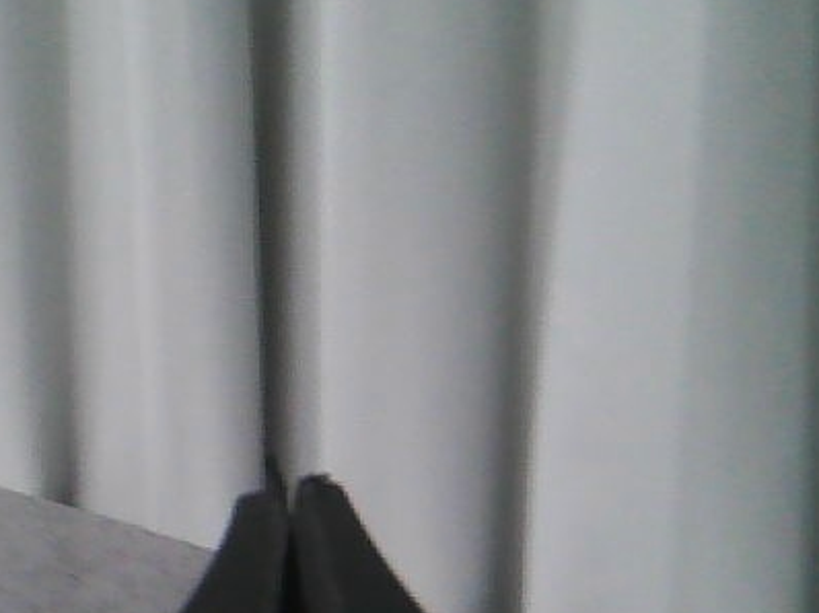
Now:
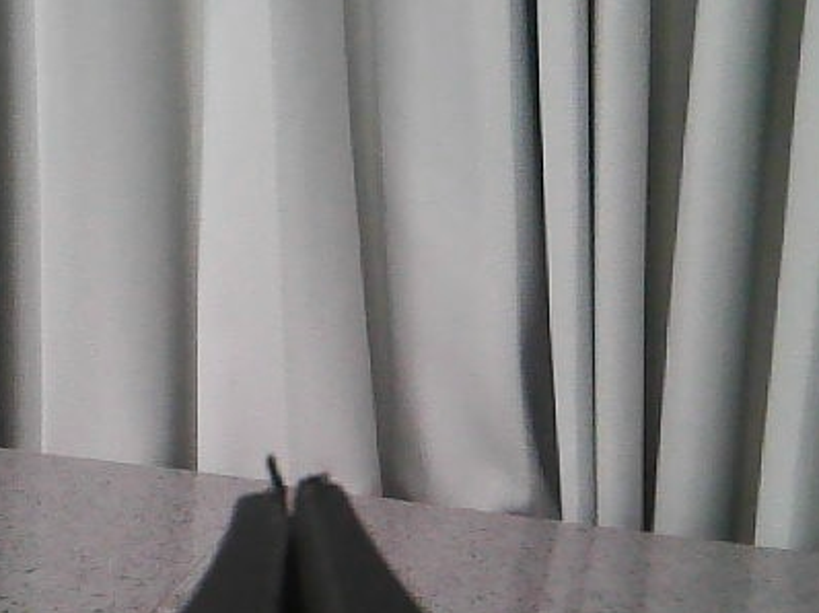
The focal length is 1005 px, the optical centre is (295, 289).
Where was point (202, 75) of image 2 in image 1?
[566, 96]
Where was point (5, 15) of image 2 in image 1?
[279, 9]
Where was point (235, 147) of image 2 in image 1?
[620, 214]
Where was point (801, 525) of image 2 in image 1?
out of view
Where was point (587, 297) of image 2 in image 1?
out of view
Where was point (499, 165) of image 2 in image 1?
out of view
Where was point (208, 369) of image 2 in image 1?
[565, 521]
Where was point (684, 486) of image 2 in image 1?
out of view
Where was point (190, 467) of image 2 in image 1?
out of view
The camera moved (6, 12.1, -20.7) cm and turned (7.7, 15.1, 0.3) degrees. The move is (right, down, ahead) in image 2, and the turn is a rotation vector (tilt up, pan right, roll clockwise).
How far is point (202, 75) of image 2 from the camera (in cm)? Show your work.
Match in image 1: (566, 96)
Lens distortion: small
Corrected for the turn = (566, 96) rotated by (-7.7, -15.1, -0.3) degrees = (292, 238)
Disparity in y = 238 - 75 = 163 px
Pixels from centre = 238 - 289 = -51 px
Depth = (focal length * move down - pixels from centre * move ahead) / disparity = (1005 * 12.1 - (-51) * (-20.7)) / 163 = (12160.5 - 1055.7) / 163 = 11104.8 / 163 = 68.1 cm
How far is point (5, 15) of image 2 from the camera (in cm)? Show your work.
Match in image 1: (279, 9)
Lens distortion: small
Corrected for the turn = (279, 9) rotated by (-7.7, -15.1, -0.3) degrees = (9, 144)
Disparity in y = 144 - 15 = 129 px
Pixels from centre = 144 - 289 = -145 px
Depth = (focal length * move down - pixels from centre * move ahead) / disparity = (1005 * 12.1 - (-145) * (-20.7)) / 129 = (12160.5 - 3001.5) / 129 = 9159 / 129 = 71.0 cm
